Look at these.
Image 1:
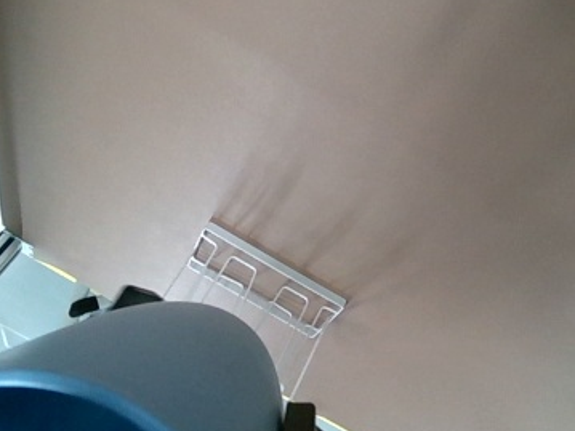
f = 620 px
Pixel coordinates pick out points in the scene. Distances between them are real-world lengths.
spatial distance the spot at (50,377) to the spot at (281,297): 86cm.
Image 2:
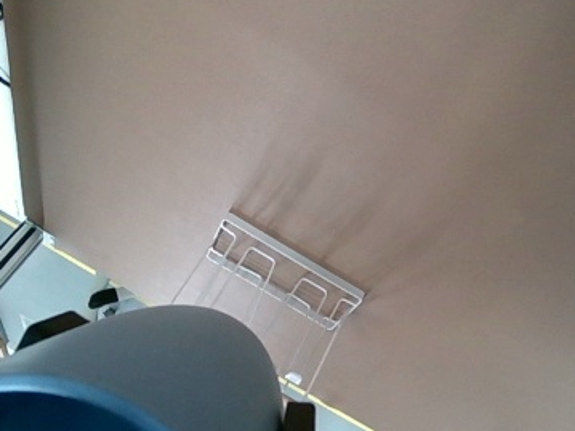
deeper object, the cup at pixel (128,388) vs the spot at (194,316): The spot at (194,316).
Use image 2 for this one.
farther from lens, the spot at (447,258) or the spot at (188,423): The spot at (447,258).
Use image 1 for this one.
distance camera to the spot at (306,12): 55cm.
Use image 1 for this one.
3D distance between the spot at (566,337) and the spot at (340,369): 43cm.
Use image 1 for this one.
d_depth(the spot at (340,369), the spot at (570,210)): 48cm.
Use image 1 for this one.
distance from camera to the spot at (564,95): 50cm.
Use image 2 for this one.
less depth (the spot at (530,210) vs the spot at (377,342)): The spot at (530,210).
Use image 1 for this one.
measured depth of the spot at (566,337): 74cm.
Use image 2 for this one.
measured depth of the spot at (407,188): 69cm.
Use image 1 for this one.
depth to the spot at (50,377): 10cm.
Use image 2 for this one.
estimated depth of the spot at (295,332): 108cm.
